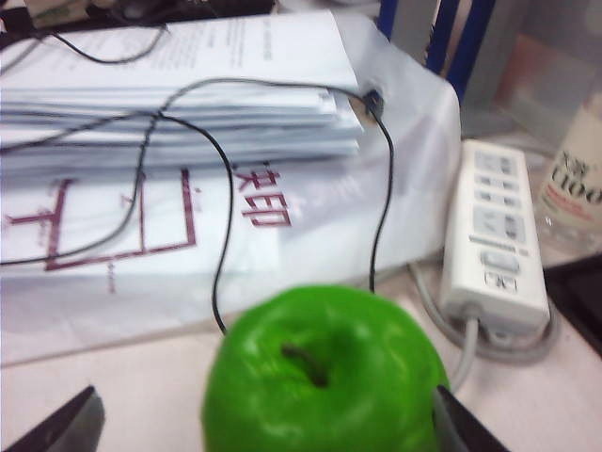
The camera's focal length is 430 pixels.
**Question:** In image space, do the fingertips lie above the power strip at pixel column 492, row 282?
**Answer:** no

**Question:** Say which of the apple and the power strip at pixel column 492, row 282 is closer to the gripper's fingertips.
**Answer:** the apple

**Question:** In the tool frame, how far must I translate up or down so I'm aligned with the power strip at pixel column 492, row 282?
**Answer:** down: 82 mm

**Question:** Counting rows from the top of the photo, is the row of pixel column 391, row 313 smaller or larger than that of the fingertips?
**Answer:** smaller

